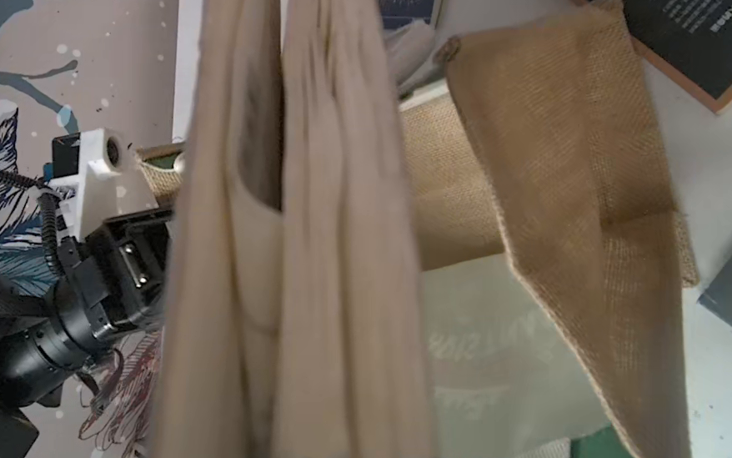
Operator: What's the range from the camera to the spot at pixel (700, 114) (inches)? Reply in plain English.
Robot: From where the picture was taken, the spot at pixel (700, 114) is about 15 in away.
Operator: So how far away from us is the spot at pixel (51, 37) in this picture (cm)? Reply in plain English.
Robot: The spot at pixel (51, 37) lies at roughly 70 cm from the camera.
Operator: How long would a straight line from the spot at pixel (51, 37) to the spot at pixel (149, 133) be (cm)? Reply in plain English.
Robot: The straight-line distance between the spot at pixel (51, 37) and the spot at pixel (149, 133) is 19 cm.
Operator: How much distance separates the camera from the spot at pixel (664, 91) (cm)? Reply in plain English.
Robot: Along the camera's viewing axis, the spot at pixel (664, 91) is 40 cm out.
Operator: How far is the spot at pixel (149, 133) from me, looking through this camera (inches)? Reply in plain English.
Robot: The spot at pixel (149, 133) appears at a camera distance of 33 in.
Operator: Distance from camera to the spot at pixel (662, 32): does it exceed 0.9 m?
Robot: nope
